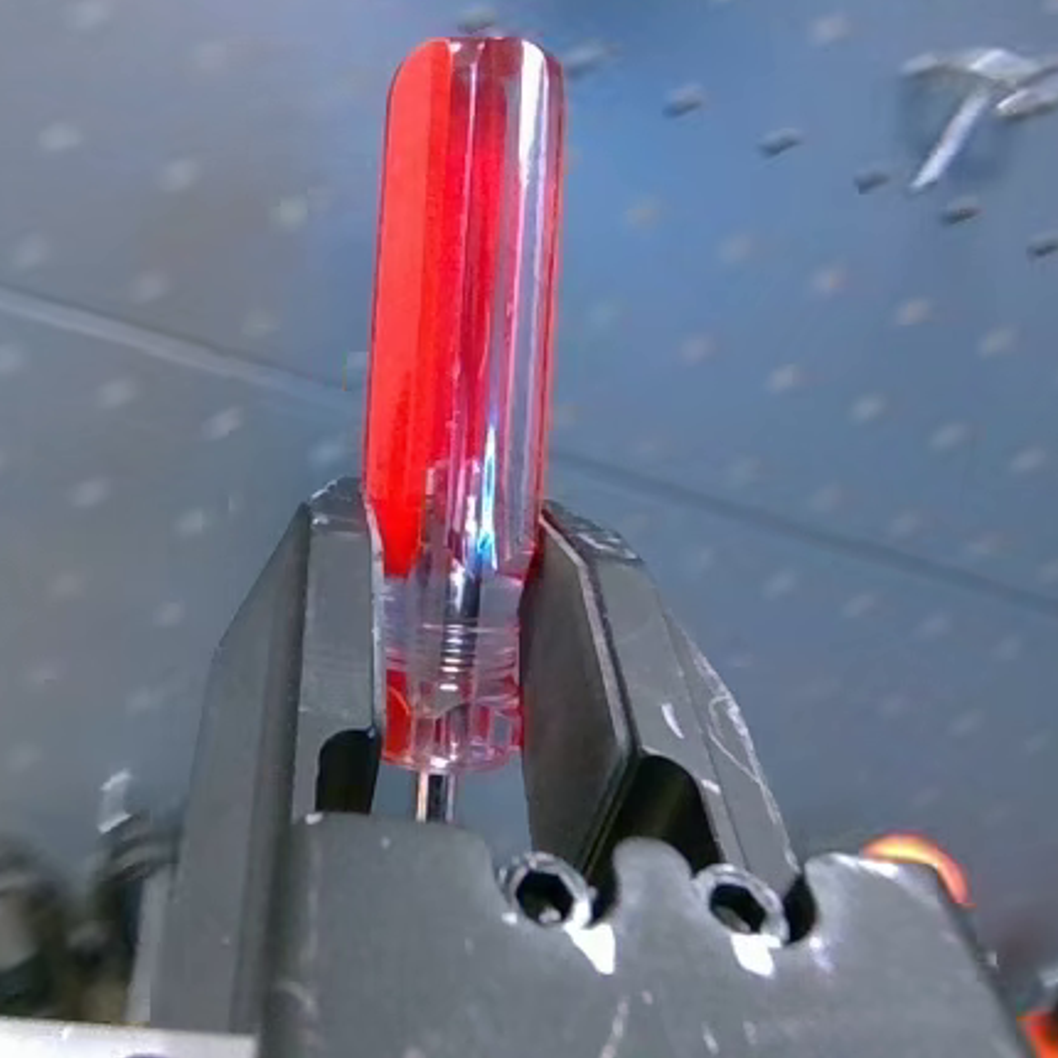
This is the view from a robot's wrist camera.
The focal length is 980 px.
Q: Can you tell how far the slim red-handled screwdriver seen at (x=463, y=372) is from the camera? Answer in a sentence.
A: In this image, the depth of the slim red-handled screwdriver seen at (x=463, y=372) is roughly 11.4 centimeters.
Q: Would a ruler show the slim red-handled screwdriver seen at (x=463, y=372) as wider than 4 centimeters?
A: Nope.
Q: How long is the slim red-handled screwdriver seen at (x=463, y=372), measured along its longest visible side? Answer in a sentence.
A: The overall length of the slim red-handled screwdriver seen at (x=463, y=372) works out to 8.8 centimeters.
